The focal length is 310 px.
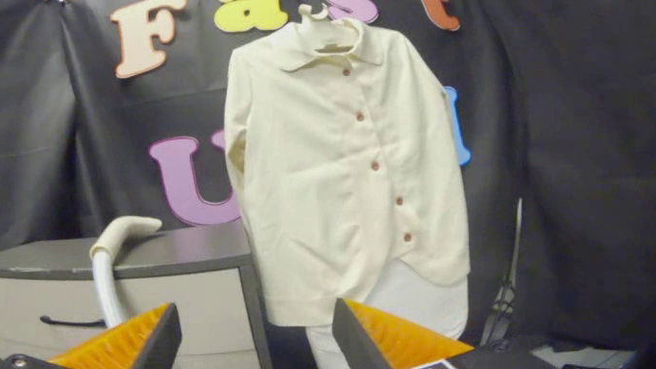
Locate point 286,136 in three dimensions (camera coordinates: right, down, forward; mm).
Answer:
(-69, -93, 530)

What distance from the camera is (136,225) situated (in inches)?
17.64

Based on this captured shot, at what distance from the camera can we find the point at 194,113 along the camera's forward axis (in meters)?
0.81

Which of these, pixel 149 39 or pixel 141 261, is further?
pixel 149 39

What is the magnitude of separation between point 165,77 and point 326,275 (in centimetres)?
75.8

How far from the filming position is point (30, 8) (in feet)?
1.72

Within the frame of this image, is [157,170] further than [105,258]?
Yes

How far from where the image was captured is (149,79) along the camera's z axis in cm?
76.8

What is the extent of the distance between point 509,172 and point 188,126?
118.3 centimetres

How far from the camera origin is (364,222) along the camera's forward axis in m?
0.55

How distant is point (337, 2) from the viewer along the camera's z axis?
93.6 centimetres

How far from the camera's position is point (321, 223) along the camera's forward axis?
0.53 m

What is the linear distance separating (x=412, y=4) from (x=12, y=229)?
5.182ft

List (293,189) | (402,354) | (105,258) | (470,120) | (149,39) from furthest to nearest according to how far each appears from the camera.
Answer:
(470,120), (149,39), (293,189), (105,258), (402,354)

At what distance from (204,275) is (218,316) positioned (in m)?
0.07

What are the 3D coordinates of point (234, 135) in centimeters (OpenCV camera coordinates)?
(-15.8, -9.6, 51.7)

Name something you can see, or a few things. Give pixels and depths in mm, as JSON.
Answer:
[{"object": "shirt", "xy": [347, 171], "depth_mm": 548}]

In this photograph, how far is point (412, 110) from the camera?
0.60 meters
